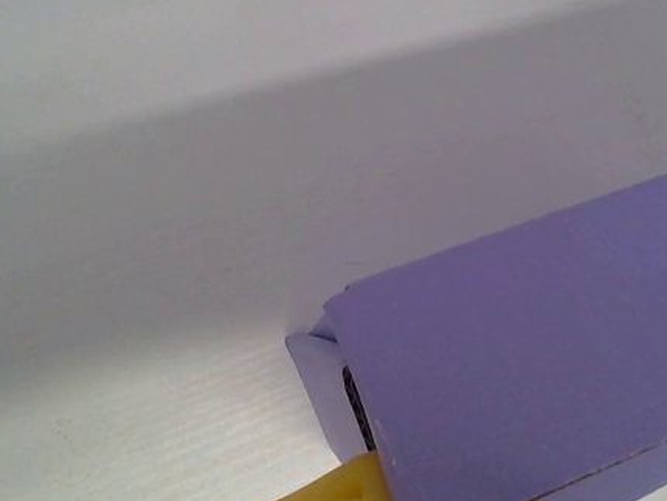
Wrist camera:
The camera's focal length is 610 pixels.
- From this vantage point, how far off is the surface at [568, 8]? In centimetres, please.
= 21.1
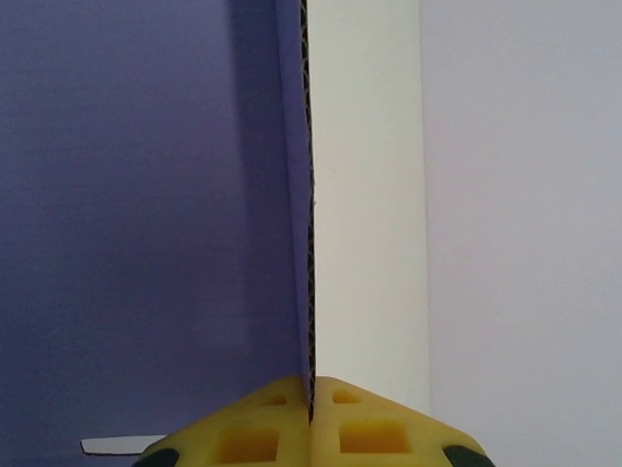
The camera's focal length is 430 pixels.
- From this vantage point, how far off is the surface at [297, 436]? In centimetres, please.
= 6.7
